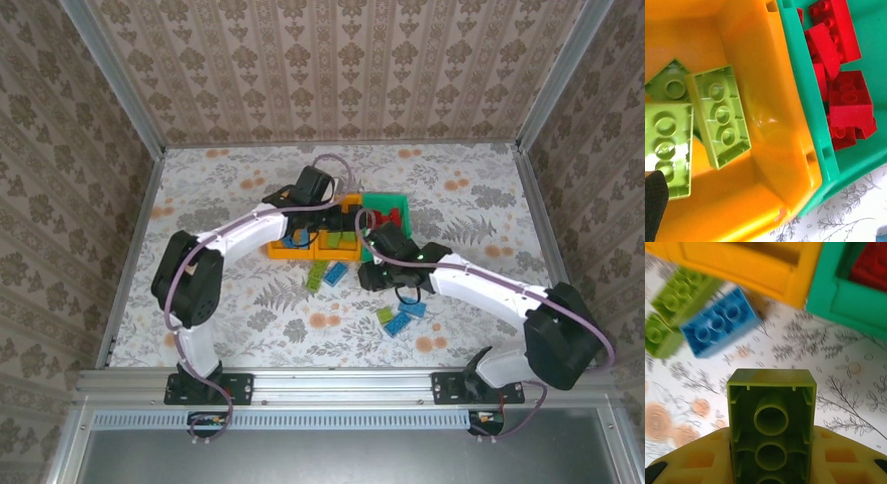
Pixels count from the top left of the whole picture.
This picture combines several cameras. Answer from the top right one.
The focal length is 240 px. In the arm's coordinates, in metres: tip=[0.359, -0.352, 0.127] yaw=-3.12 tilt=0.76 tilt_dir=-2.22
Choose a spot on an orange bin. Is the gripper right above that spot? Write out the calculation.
Orange bin: pixel (759, 17)
Going straight down, the gripper lands at: (721, 157)
Gap right in the picture: about 0.009 m
Gap up in the picture: about 0.084 m
Picture right, in the arm's axes = (cos(yaw), sin(yaw)) = (cos(-3.12), sin(-3.12)) = (-1.000, -0.022)
Picture up, in the arm's axes = (-sin(yaw), cos(yaw)) = (0.022, -1.000)
Move = gap right * picture right + gap up * picture up = 0.009 * (-1.000, -0.022) + 0.084 * (0.022, -1.000) = (-0.007, -0.084) m
Target = tip + move = (0.359, -0.352) + (-0.007, -0.084) = (0.352, -0.436) m
Length of the move = sqrt((-0.007)^2 + (-0.084)^2) = 0.084 m
Lined up (within 0.02 m)? 0.084 >= 0.02, so no
